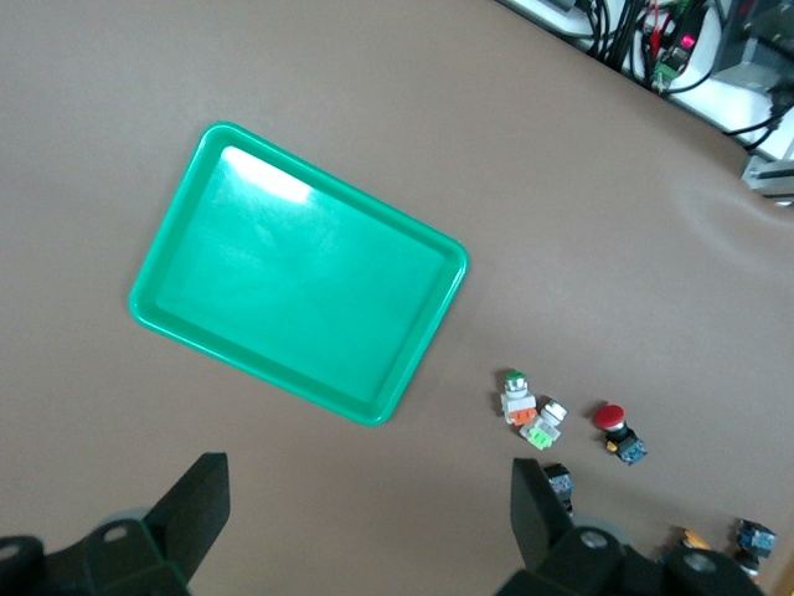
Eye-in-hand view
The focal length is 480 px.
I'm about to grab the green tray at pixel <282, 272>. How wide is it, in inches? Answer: It's about 13.2 in across.
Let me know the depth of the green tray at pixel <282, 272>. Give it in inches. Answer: The depth is 22.9 in.
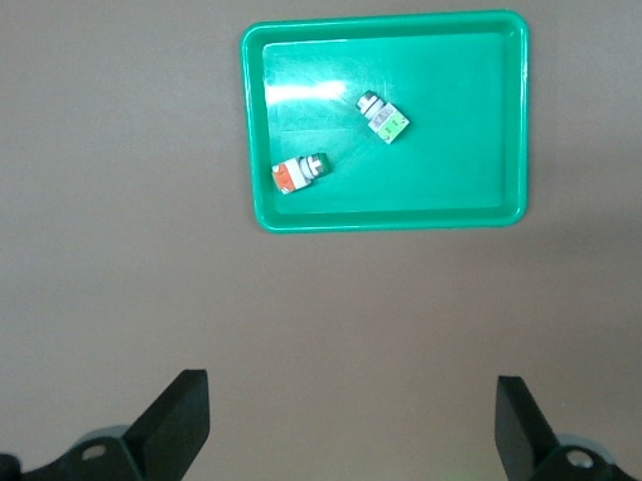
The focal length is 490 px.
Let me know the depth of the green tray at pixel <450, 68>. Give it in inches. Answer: The depth is 23.4 in.
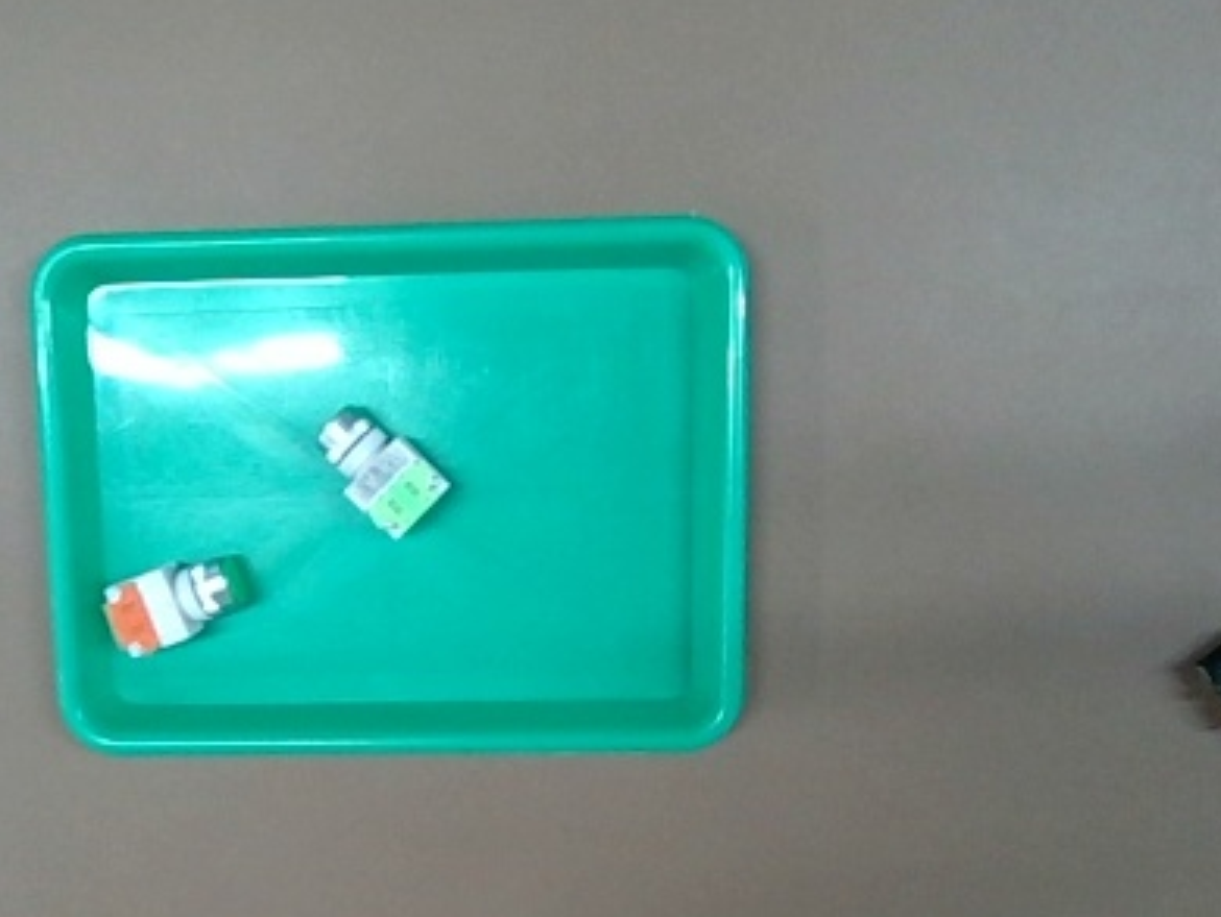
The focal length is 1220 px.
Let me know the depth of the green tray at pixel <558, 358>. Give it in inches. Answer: The depth is 23.2 in.
